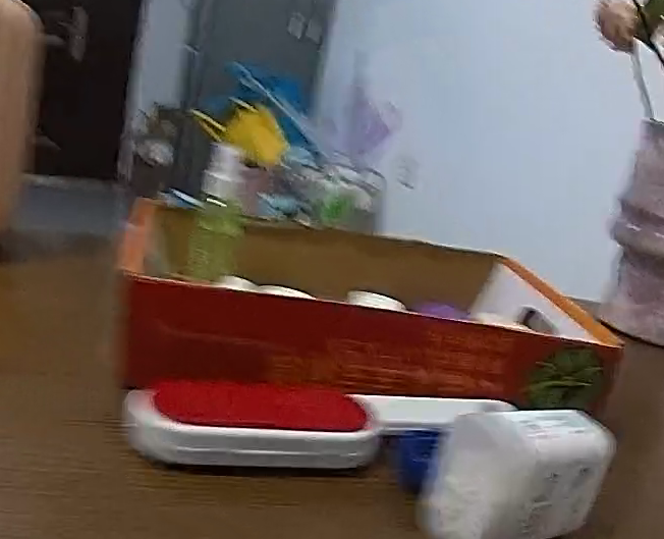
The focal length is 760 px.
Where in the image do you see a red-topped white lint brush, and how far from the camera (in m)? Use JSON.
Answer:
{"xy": [251, 425], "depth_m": 0.370}

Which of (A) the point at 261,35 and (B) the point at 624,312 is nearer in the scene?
(B) the point at 624,312

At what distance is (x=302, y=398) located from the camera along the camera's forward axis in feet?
1.335

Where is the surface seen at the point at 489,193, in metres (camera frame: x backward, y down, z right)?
(-1.713, -0.180, 0.358)

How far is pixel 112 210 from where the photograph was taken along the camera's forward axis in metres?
4.181

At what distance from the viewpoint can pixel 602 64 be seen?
1.339 metres

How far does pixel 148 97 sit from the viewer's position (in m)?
4.798

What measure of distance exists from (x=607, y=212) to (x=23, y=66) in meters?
1.018

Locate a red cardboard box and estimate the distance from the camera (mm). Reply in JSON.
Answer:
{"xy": [357, 348], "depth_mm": 455}

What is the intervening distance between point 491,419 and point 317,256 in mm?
350

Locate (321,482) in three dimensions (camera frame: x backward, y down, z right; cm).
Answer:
(-38.3, 11.0, -0.5)

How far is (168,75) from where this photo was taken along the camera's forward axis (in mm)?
4789

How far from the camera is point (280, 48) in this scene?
319.3cm

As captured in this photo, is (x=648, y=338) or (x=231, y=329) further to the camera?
(x=648, y=338)

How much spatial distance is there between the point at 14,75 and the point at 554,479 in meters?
0.520

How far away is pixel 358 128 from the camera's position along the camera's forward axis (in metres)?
2.659

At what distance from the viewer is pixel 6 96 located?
1.939 ft

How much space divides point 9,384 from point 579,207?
3.852ft

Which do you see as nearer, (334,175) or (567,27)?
(567,27)
